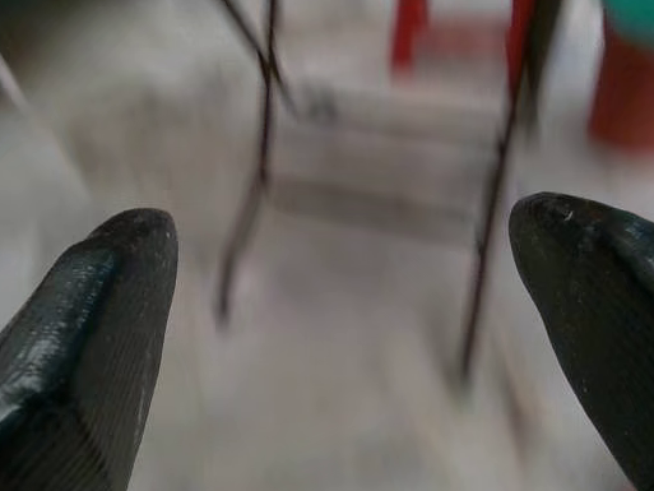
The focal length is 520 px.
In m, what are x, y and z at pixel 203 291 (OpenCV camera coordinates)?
(-0.229, 0.085, 0.943)

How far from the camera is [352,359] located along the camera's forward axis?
85.3cm

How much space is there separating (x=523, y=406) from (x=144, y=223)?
82.2cm

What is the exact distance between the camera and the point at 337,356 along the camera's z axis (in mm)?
857

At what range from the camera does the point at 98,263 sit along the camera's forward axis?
6.7 centimetres

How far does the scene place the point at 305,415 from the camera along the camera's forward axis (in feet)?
2.673

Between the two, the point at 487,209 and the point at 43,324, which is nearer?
the point at 43,324

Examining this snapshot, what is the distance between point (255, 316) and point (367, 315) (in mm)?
195

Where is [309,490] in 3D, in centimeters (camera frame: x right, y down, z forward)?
(-2.8, 36.0, 77.0)

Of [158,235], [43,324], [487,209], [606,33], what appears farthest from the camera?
[606,33]

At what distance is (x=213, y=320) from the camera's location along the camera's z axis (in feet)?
2.968

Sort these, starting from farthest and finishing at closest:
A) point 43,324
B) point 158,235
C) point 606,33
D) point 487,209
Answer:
1. point 606,33
2. point 487,209
3. point 158,235
4. point 43,324

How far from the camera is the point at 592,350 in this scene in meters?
0.079

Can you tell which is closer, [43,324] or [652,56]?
[43,324]

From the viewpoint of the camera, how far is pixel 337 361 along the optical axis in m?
0.852

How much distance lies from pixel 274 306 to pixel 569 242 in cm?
84.9

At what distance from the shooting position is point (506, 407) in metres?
0.799

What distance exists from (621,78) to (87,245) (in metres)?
1.064

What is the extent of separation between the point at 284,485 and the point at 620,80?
0.888 meters

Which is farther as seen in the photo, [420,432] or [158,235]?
[420,432]

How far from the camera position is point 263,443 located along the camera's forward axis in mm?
799

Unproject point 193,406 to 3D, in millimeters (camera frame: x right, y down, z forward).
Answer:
(-216, 259, 826)

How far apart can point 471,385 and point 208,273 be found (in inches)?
19.63
